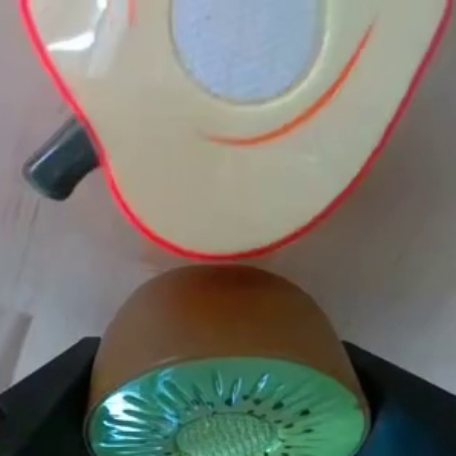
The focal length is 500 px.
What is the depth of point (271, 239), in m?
0.074
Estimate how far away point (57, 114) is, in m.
0.097
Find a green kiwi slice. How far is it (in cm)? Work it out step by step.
Pixel: (227, 427)
Edge pixels: (87, 427), (366, 427)
Size in pixels = 366 − 87 = 279 px
Actual size ≈ 4.6 cm
Distance from the camera = focal length × actual size ÷ size in pixels = 500 × 4.6 ÷ 279 = 8.2 cm
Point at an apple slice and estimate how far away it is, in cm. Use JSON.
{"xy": [236, 130], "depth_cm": 6.8}
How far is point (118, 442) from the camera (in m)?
0.084
